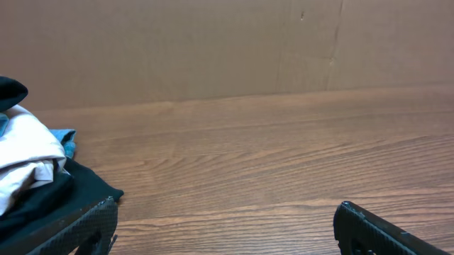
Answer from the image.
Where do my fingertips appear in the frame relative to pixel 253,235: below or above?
Above
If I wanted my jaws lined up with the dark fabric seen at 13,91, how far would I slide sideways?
Left 0.278 m
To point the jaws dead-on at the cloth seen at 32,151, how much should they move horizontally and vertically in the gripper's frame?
Left 0.218 m; down 0.064 m
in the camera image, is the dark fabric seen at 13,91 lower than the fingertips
No
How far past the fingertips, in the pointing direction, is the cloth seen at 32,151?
0.145 m
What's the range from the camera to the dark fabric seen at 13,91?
0.295 m
